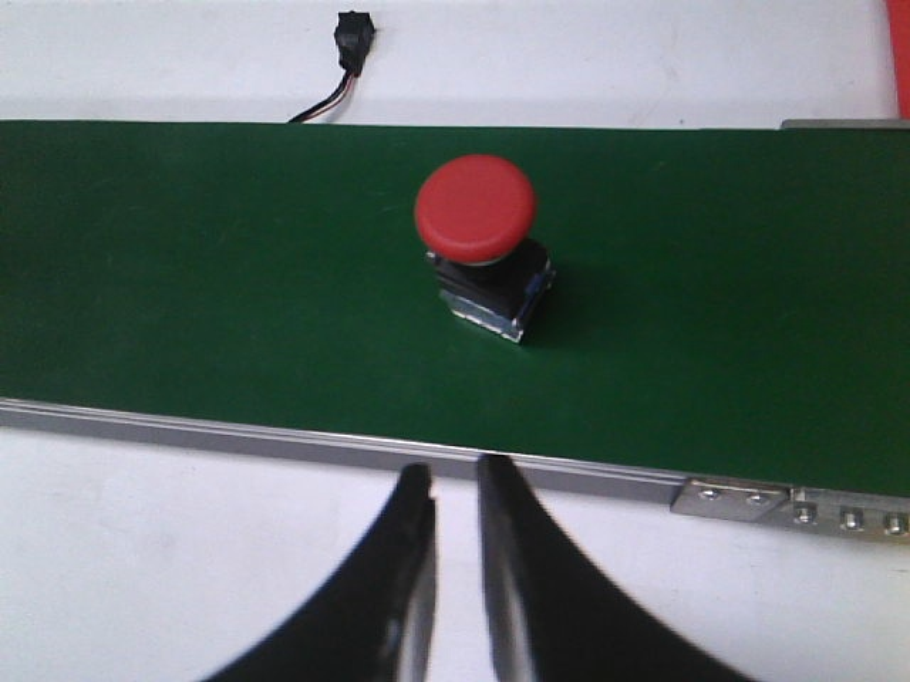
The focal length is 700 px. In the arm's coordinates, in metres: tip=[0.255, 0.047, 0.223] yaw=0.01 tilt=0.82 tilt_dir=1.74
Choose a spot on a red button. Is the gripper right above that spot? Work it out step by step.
Red button: at (475, 206)
Spot straight below the gripper: (535, 592)
Offset right in the picture ~ -0.004 m
Offset up in the picture ~ 0.100 m
Picture right, in the arm's axes = (cos(yaw), sin(yaw)) = (cos(0.01), sin(0.01)) = (1.000, 0.010)
Picture up, in the arm's axes = (-sin(yaw), cos(yaw)) = (-0.010, 1.000)
Move = offset right * picture right + offset up * picture up = -0.004 * (1.000, 0.010) + 0.100 * (-0.010, 1.000) = (-0.005, 0.100) m
Target = tip + move = (0.255, 0.047) + (-0.005, 0.100) = (0.250, 0.147) m
Distance to move = sqrt((-0.005)**2 + 0.100**2) = 0.100 m
Lined up (within 0.02 m)? 0.100 >= 0.02, so no
